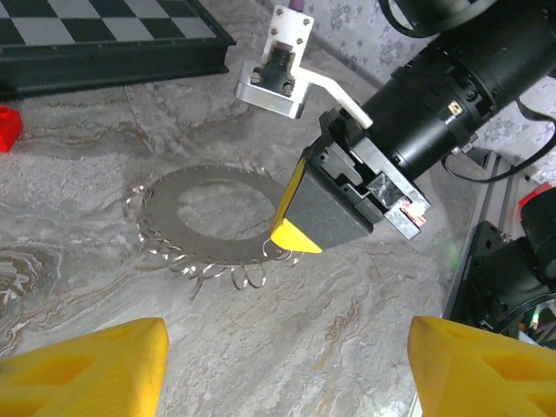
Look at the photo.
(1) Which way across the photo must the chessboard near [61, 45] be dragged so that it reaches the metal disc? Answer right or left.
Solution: right
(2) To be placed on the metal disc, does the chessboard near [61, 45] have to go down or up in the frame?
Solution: down
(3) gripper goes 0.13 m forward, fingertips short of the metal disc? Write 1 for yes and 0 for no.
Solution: 1
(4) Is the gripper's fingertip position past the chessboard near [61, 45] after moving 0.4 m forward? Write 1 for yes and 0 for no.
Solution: 1
